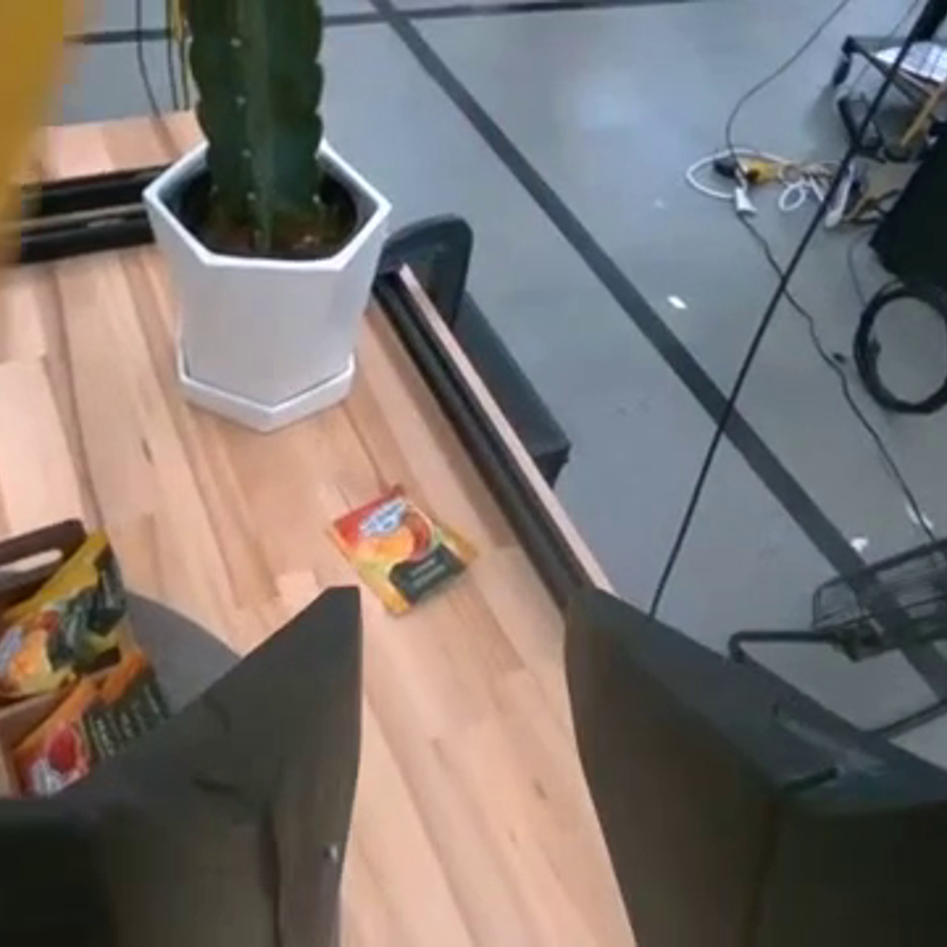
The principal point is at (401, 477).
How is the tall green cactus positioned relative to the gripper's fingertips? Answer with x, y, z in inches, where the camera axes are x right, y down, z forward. (-3.4, -8.0, 13.1)
